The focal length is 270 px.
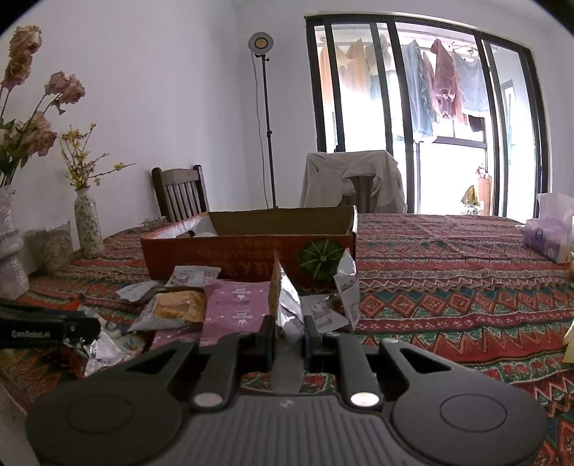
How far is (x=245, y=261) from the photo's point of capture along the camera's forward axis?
347 mm

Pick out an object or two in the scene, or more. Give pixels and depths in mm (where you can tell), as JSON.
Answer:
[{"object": "pink packet", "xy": [237, 310], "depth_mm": 234}, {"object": "silver foil snack packet", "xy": [283, 298], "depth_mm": 127}, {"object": "patterned red tablecloth", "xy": [448, 280], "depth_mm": 318}, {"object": "tissue pack", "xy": [547, 237]}]

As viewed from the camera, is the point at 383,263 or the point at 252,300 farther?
the point at 383,263

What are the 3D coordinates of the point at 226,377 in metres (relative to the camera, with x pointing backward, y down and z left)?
(-0.065, 0.031, 0.016)

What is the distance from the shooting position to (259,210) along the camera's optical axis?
0.56m

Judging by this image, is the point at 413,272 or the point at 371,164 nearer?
the point at 413,272

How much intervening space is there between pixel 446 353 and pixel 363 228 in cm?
46.1

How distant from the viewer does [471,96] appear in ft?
6.87

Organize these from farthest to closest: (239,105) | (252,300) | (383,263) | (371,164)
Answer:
(239,105) > (371,164) > (383,263) > (252,300)

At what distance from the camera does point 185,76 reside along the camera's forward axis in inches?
45.10

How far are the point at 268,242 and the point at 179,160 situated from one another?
113.9 centimetres

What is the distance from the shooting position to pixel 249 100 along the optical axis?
188.9 cm

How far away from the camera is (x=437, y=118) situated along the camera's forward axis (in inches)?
84.24

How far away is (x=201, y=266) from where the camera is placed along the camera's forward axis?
348 mm

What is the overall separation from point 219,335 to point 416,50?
3154 millimetres

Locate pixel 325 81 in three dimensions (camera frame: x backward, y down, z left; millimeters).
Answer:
(-1874, -1503, -317)

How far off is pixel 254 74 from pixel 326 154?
1.20 metres

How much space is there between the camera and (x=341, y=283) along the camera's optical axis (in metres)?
0.22
